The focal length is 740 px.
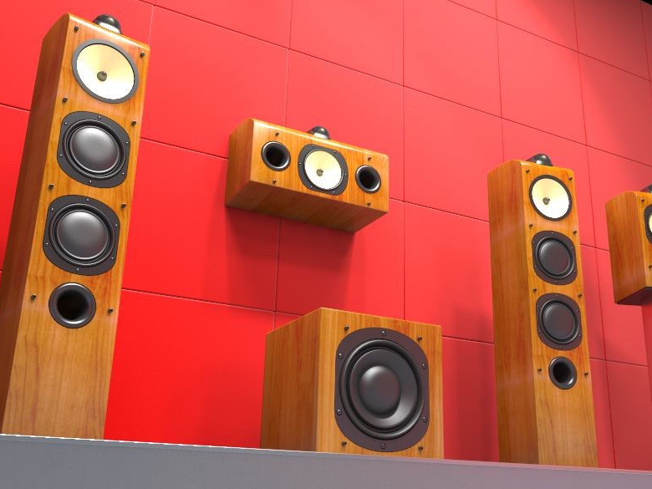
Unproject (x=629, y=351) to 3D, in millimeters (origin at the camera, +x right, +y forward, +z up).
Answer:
(1302, 3133, -460)

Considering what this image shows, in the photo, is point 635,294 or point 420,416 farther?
point 635,294

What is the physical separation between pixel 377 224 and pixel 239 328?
68 cm

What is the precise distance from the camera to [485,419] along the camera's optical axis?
269 centimetres

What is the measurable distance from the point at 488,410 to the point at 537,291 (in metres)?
0.63

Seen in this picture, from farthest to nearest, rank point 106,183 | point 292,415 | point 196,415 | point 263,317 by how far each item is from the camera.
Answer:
1. point 263,317
2. point 196,415
3. point 292,415
4. point 106,183

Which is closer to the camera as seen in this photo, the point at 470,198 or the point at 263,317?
the point at 263,317

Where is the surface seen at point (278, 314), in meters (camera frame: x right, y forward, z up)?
(-0.15, 2.43, -0.23)

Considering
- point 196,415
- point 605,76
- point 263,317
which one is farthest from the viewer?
point 605,76

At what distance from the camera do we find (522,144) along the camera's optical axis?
10.5ft

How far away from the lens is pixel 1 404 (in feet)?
4.93

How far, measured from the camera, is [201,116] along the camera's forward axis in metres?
2.51

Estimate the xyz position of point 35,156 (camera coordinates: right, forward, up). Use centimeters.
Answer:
(-67, 174, 20)

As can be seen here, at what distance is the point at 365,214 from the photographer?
2488 mm

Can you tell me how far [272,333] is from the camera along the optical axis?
2.06 m

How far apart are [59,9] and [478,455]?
6.74ft

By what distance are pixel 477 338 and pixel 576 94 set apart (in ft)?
4.58

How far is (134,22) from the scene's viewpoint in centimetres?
250

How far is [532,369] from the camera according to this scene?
220 cm

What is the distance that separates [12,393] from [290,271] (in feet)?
3.76

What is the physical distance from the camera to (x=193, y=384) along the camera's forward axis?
223cm

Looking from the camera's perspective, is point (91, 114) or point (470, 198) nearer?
point (91, 114)

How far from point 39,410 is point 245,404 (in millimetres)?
860
